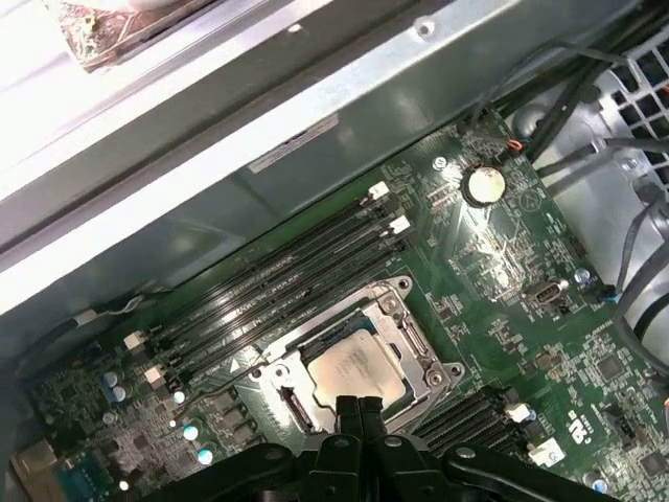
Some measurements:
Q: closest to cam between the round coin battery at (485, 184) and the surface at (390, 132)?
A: the surface at (390, 132)
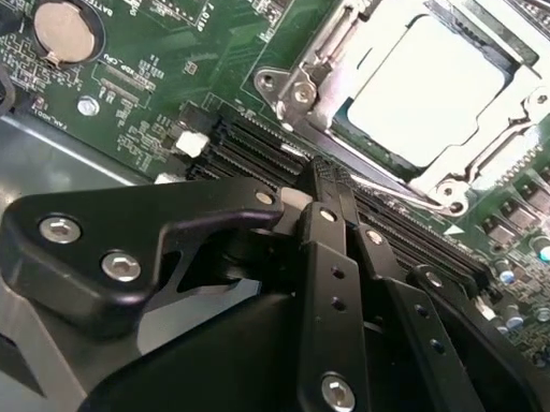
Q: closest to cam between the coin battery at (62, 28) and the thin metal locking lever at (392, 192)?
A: the coin battery
